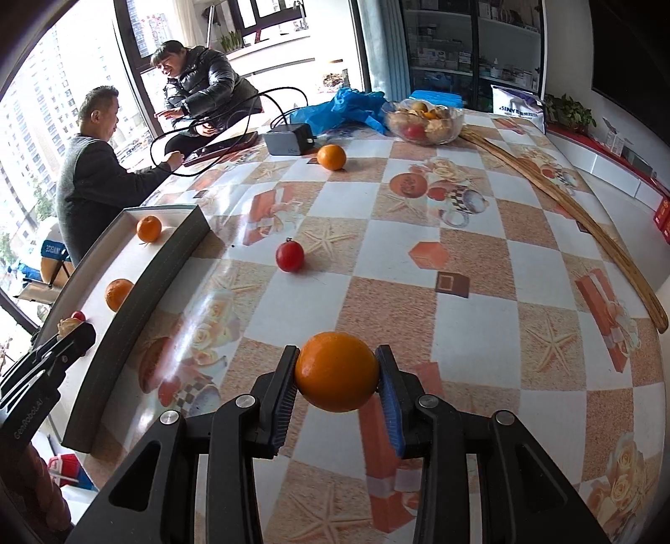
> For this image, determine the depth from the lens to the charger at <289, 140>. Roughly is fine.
approx. 13 inches
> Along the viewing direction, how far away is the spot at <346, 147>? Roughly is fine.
approx. 13 inches
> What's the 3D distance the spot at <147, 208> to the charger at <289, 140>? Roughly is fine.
approx. 9 inches
